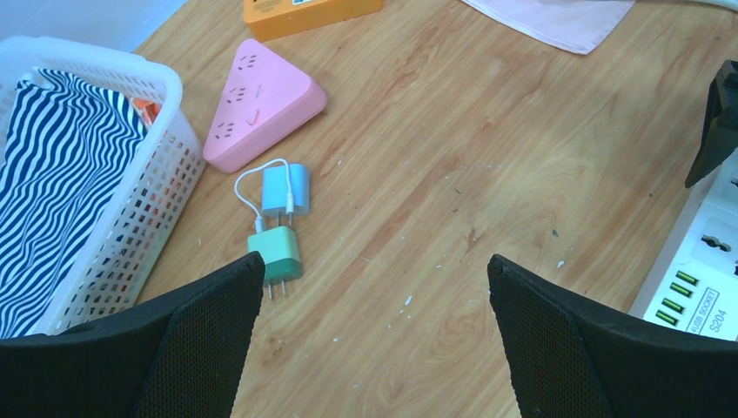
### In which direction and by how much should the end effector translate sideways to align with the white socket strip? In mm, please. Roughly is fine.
Probably 205 millimetres to the right.

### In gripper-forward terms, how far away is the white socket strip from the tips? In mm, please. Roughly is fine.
That'd be 35 millimetres.

